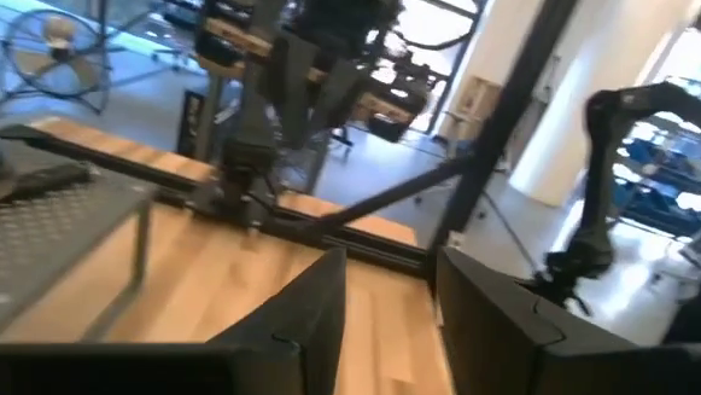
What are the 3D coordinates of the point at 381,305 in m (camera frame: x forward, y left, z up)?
(0.585, -0.047, -0.161)

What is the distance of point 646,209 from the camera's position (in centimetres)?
374.7

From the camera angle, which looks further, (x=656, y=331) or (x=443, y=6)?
(x=443, y=6)

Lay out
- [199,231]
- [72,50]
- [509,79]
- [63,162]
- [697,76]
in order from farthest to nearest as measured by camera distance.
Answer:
[697,76]
[72,50]
[199,231]
[509,79]
[63,162]

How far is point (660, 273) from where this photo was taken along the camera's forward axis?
3.400 meters

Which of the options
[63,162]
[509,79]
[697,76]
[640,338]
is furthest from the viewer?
[697,76]

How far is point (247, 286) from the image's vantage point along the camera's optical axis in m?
0.527

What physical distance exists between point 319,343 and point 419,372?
0.472 m

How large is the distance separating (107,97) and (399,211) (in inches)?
91.84

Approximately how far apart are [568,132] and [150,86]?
3.944 meters

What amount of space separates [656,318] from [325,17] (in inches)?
134.98

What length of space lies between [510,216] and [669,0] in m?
2.268

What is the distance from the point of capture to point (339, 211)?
648 millimetres

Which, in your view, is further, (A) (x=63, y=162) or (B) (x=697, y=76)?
(B) (x=697, y=76)

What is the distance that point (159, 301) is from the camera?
46.0 centimetres

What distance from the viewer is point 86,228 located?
12.93 inches

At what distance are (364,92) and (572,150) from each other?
4.189 meters

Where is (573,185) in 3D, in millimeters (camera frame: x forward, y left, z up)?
(3995, -2335, 127)

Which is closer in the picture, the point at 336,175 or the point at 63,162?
the point at 63,162

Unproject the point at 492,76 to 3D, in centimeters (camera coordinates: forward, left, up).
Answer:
(416.5, -154.1, 130.5)

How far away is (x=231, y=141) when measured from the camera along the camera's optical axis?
1.900 feet

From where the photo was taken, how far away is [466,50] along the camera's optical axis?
4.161 metres

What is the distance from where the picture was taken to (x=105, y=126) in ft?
8.325
